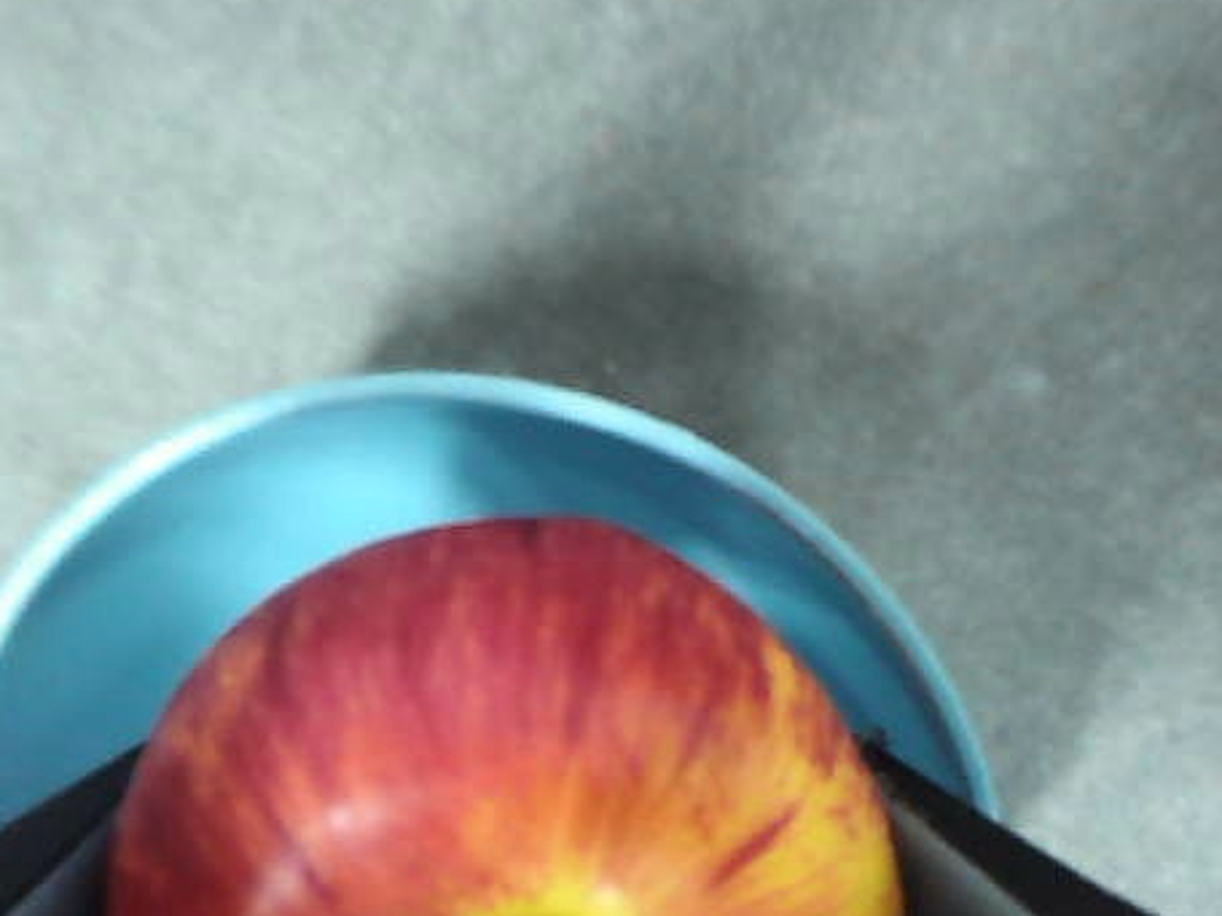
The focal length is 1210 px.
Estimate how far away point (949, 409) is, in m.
0.17
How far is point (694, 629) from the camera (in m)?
0.10
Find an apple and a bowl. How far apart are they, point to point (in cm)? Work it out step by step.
Apple: pixel (503, 809), depth ≈ 8.9 cm
Bowl: pixel (288, 479), depth ≈ 17.1 cm
Offset in the image plane ≈ 4.2 cm
Depth offset = 17.1 - 8.9 = 8.2 cm
Straight-line distance = sqrt(offset in the image plane^2 + depth offset^2) = sqrt(4.2^2 + 8.2^2) = 9.2 cm
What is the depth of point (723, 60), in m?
0.17
